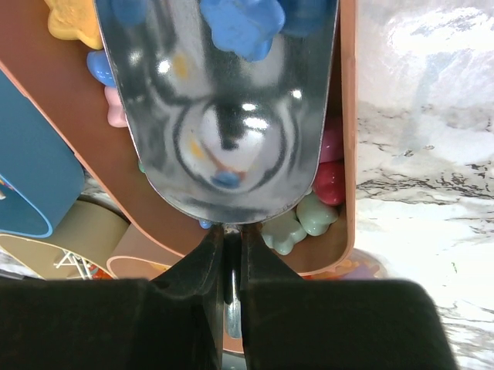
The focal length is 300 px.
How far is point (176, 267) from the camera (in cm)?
8.9
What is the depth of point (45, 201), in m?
0.165
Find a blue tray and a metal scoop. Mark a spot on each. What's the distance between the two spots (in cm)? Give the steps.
Blue tray: pixel (42, 169), depth ~ 16.3 cm
Metal scoop: pixel (225, 126), depth ~ 9.2 cm
Offset across the image ~ 10.6 cm
Depth offset = 16.3 - 9.2 = 7.1 cm
Total distance = sqrt(offset across the image**2 + depth offset**2) = sqrt(10.6**2 + 7.1**2) = 12.8 cm
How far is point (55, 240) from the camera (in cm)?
20.2
